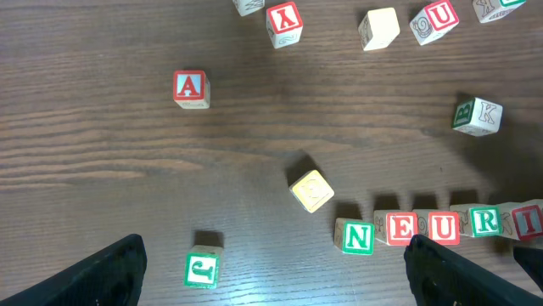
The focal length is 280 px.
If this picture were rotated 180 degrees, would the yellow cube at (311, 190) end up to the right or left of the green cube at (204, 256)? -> left
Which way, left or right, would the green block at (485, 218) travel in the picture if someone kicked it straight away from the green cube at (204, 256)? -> right
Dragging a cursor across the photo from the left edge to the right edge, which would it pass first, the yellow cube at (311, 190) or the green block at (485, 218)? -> the yellow cube
